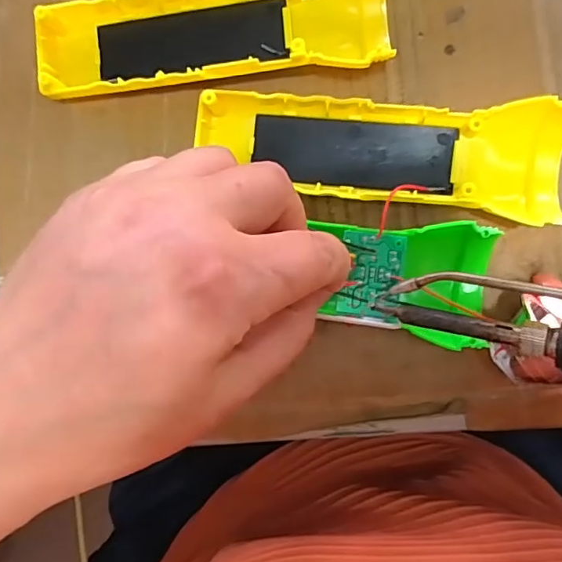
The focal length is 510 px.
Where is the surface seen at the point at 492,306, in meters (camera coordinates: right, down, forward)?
(0.098, 0.012, 0.240)

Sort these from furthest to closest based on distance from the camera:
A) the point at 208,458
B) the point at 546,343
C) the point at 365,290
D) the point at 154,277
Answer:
the point at 208,458, the point at 365,290, the point at 546,343, the point at 154,277

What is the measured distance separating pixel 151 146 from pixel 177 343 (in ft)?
0.49

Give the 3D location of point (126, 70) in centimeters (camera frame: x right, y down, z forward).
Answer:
(-8.0, -10.9, 26.1)

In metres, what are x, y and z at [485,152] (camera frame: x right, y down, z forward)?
(0.091, -0.057, 0.227)

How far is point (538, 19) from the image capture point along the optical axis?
0.782 ft

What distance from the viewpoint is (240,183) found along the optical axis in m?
0.16

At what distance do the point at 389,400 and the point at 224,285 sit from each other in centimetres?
13.9

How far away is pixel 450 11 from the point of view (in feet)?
0.79

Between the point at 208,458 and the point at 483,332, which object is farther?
the point at 208,458

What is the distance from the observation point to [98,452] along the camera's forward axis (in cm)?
14.3

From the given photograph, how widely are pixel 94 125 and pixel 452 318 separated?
0.623 ft

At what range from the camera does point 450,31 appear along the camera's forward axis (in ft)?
0.79

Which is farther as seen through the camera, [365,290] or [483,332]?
[365,290]

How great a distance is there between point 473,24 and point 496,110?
0.179ft

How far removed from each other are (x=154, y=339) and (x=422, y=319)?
113mm

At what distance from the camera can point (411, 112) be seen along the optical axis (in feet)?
0.74

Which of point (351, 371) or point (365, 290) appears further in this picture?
point (351, 371)

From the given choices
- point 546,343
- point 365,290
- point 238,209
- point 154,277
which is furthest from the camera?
point 365,290

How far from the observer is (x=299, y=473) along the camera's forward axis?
31.9 centimetres

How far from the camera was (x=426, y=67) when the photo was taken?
0.788ft

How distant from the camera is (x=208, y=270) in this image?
134mm

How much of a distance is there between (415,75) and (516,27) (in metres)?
0.05
